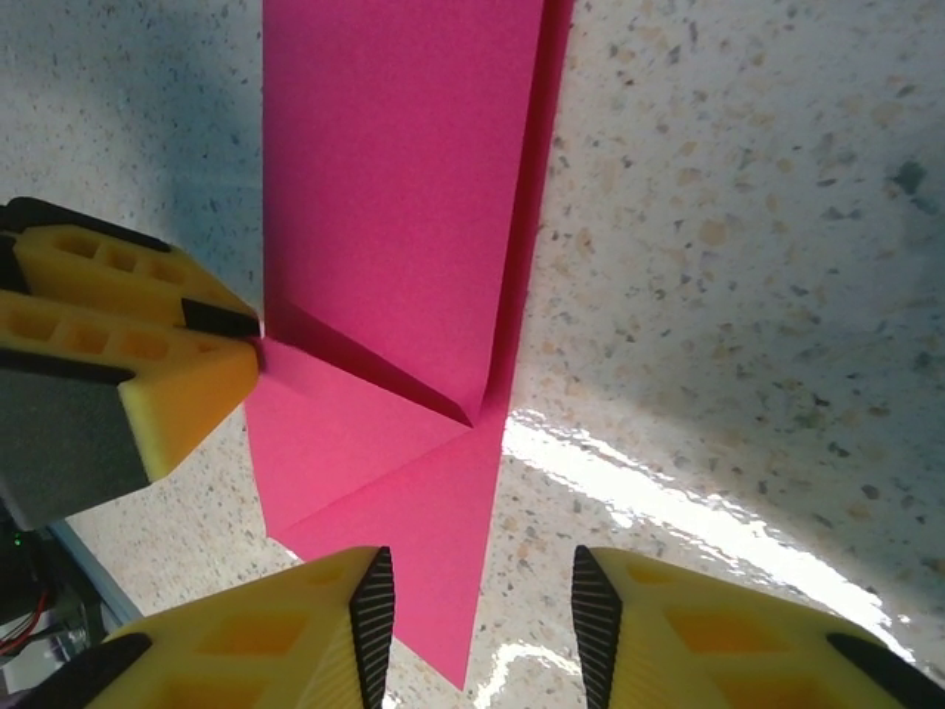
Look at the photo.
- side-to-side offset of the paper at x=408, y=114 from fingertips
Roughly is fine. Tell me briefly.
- Something like 17 mm left.
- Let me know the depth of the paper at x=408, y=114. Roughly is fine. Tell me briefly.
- Roughly 132 mm.
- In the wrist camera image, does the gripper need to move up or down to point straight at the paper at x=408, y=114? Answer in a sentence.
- Head up to aim at the paper at x=408, y=114.
